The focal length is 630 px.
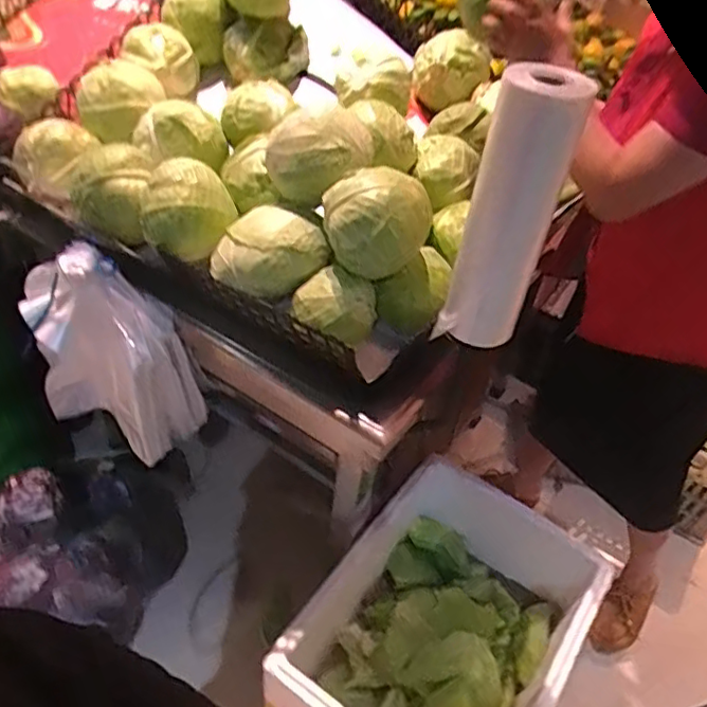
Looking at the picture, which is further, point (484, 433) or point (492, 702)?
point (484, 433)

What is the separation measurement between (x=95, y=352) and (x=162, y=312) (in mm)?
182

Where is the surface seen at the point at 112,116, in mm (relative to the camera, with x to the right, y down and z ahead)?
(-429, -421, 1119)

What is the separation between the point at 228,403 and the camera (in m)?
1.280

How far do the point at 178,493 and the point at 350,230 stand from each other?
1035 mm

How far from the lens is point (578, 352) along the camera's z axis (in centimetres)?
128.5

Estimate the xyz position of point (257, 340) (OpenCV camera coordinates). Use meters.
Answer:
(-0.173, -0.024, 1.138)

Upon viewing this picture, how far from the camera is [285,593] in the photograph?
4.799 feet

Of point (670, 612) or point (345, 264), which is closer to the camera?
point (345, 264)

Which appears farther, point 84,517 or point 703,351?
point 84,517

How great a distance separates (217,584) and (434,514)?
0.555 metres

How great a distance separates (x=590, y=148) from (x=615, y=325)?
0.351m

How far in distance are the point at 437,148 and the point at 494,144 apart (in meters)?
0.403

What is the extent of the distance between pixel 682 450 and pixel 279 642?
2.793 ft

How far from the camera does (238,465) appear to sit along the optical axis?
1.683 m

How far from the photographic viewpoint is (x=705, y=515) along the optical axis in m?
1.584

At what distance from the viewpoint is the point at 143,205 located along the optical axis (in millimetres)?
975

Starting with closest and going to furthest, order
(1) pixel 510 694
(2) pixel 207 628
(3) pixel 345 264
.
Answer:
1. (3) pixel 345 264
2. (1) pixel 510 694
3. (2) pixel 207 628

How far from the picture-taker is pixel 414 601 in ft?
4.591

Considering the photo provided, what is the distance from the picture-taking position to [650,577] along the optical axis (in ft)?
4.626

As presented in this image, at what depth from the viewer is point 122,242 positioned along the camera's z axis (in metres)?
1.065

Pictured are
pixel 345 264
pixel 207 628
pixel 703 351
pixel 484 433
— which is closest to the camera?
pixel 345 264

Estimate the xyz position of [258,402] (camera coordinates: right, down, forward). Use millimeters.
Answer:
(-176, 92, 1169)
